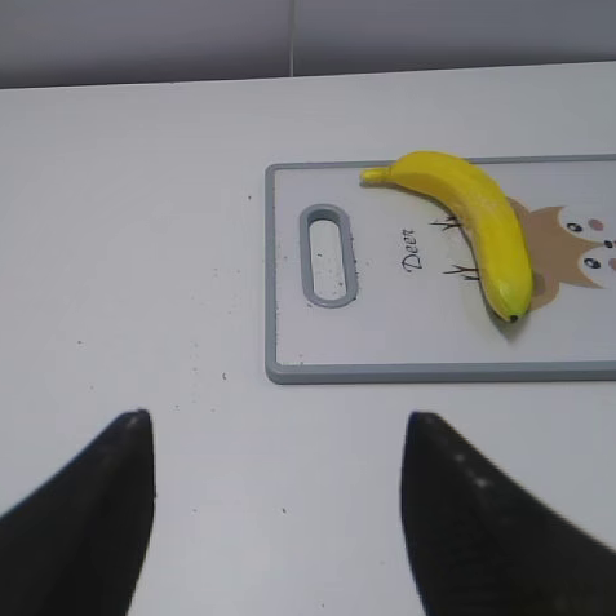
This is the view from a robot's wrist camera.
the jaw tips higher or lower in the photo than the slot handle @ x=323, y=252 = lower
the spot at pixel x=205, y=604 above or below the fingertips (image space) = below
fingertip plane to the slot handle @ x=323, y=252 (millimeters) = 368
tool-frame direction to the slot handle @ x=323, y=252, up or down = down
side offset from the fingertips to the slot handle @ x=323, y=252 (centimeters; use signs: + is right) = +4
